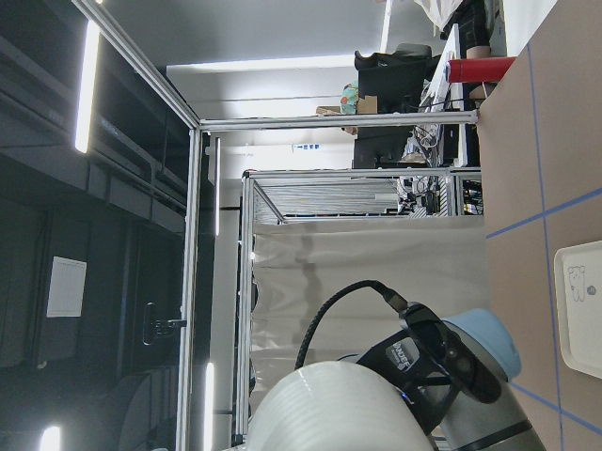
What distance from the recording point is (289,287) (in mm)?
1961

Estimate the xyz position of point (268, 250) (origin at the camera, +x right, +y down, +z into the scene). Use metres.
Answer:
(-0.153, 0.120, 1.978)

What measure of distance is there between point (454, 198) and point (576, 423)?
1.26 meters

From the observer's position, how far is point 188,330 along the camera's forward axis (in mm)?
1341

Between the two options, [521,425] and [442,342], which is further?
[521,425]

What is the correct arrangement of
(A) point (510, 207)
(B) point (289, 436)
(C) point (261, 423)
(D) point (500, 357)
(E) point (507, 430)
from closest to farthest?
(B) point (289, 436) < (C) point (261, 423) < (E) point (507, 430) < (D) point (500, 357) < (A) point (510, 207)

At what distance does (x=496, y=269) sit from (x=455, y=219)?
69.1 cm

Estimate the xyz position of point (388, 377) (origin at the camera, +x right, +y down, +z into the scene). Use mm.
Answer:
(75, 133, 378)

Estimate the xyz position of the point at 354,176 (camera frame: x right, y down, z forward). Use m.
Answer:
(0.254, -0.234, 2.119)

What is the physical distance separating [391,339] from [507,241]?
2.919 ft

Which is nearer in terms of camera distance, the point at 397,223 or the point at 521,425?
the point at 521,425

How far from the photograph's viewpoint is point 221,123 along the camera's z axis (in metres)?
1.44

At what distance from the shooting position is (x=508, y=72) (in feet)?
3.65

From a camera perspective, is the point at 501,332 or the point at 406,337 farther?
the point at 501,332

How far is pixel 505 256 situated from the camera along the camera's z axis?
1154mm

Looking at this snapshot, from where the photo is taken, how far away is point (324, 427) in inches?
9.36

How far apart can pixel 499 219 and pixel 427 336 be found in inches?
37.35

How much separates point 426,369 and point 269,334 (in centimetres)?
160.1

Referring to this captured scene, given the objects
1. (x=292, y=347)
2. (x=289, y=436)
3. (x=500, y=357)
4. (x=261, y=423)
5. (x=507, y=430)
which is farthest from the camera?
(x=292, y=347)

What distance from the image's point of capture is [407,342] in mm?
382

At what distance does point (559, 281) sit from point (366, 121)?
0.75 metres

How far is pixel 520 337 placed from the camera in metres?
1.06

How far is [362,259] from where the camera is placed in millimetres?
1921
